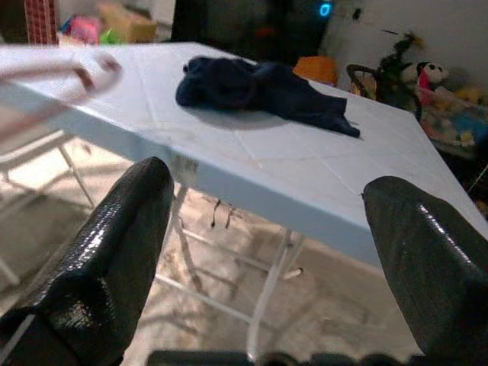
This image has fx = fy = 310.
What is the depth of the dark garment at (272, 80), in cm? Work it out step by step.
Actual span ≈ 8.2 cm
Edge pixels: (267, 113), (276, 63)
Apparent span = √((276 − 267)² + (113 − 63)²) = 51 px
Distance from the camera = focal length × actual span / apparent span = 310 × 8.2 / 51 = 49.8 cm
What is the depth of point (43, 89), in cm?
36.5
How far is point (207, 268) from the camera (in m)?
1.15
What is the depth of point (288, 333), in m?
0.97
